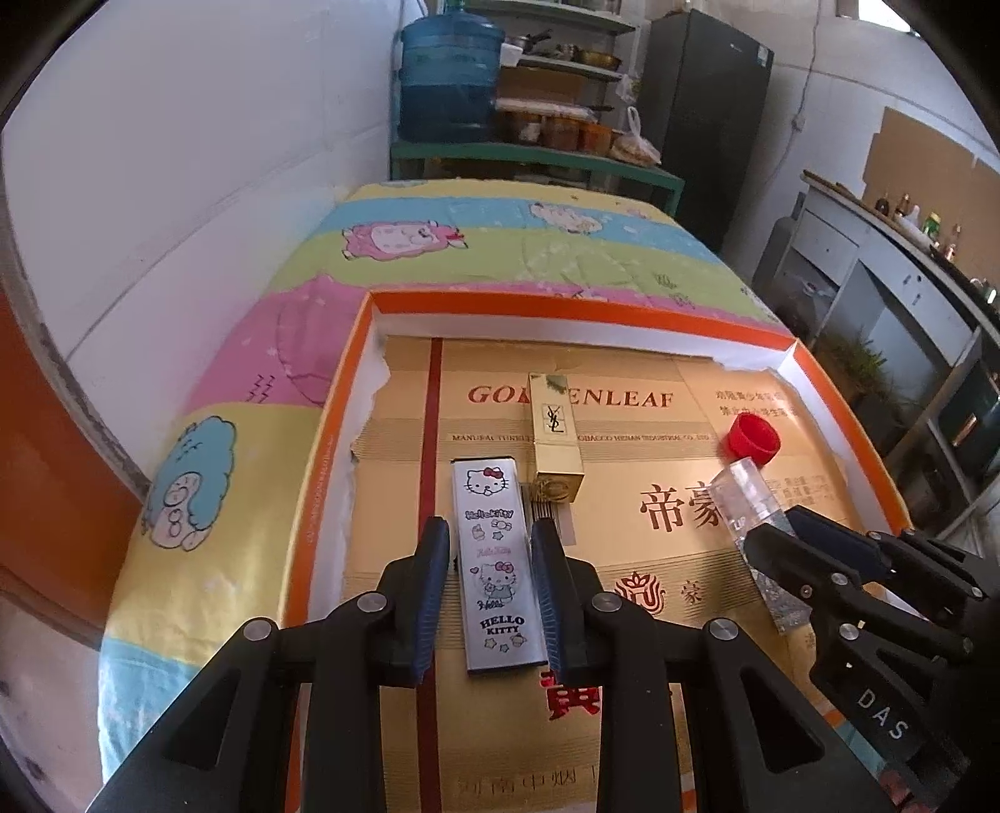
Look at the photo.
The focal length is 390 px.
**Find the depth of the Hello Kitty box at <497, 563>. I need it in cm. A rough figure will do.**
12

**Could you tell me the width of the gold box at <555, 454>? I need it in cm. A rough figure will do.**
2

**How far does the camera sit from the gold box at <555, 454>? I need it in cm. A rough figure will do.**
14

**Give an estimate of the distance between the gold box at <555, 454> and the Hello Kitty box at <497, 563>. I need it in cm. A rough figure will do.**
5

